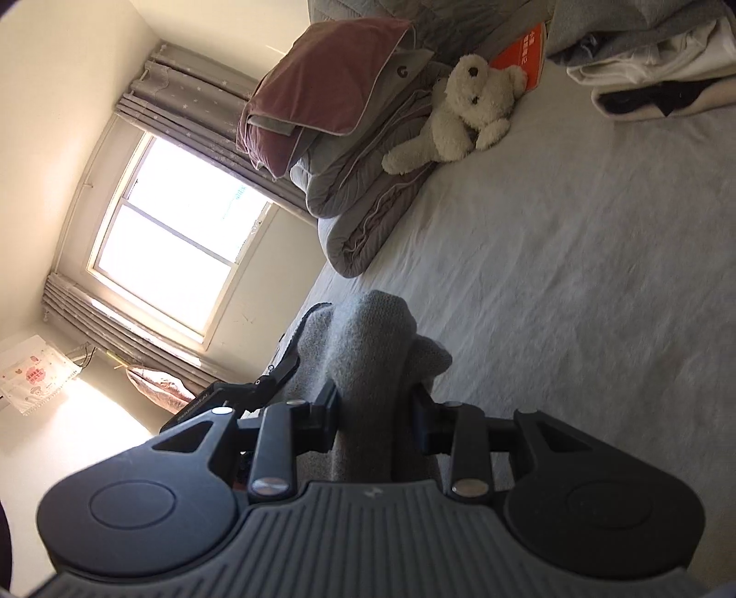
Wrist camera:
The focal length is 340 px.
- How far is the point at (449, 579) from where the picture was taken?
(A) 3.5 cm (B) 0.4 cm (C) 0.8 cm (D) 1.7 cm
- A
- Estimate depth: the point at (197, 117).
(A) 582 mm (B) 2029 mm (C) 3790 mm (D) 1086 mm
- B
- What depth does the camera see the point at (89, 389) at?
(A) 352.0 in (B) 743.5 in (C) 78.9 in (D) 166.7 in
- C
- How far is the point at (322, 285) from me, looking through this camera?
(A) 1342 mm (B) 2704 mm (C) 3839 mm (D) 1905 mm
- A
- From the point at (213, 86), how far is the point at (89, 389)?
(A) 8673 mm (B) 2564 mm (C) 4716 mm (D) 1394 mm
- B
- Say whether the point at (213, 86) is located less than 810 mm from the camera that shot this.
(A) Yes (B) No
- B
